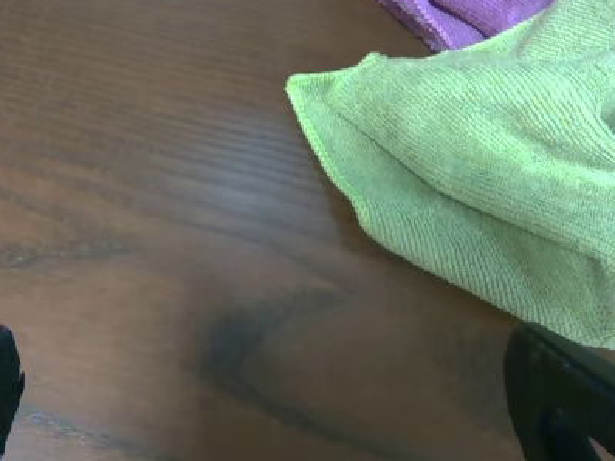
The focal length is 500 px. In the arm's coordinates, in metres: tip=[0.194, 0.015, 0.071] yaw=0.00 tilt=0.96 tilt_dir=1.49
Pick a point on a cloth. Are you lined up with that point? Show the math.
Cloth: at (535, 157)
Where the gripper would land if it went straight down: (225, 409)
Error right in the picture: about 0.106 m
Error up in the picture: about 0.081 m
Picture right, in the arm's axes = (cos(yaw), sin(yaw)) = (cos(0.00), sin(0.00)) = (1.000, 0.000)
Picture up, in the arm's axes = (-sin(yaw), cos(yaw)) = (0.000, 1.000)
Move = error right * picture right + error up * picture up = 0.106 * (1.000, 0.000) + 0.081 * (0.000, 1.000) = (0.106, 0.081) m
New position = tip + move = (0.194, 0.015) + (0.106, 0.081) = (0.300, 0.096) m
Length of the move = sqrt(0.106^2 + 0.081^2) = 0.133 m
Lined up (within 0.02 m)? 0.133 >= 0.02, so no
